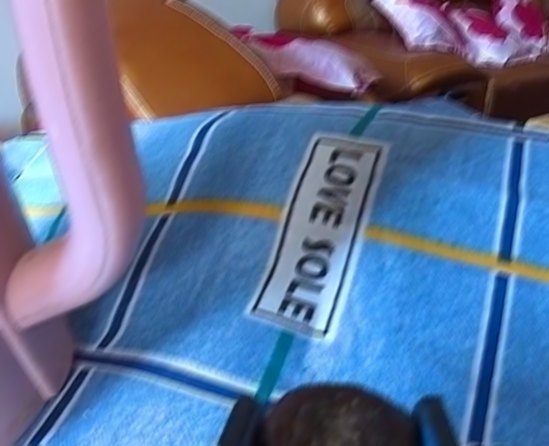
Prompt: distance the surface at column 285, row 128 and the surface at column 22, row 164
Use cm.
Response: Around 20.8 centimetres, point to point.

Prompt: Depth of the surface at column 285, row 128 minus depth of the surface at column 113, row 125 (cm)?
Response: 11.3 centimetres more distance.

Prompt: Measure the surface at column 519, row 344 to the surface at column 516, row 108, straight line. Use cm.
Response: The distance is about 213.9 centimetres.

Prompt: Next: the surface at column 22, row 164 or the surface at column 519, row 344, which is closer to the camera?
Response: The surface at column 519, row 344 is the nearer one.

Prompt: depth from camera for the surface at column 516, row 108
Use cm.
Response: About 197.9 centimetres from the camera.

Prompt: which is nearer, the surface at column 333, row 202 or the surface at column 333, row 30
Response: The surface at column 333, row 202 is closer to the camera.

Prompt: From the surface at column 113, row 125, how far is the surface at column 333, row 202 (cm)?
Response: Best guess: 11.1 centimetres.

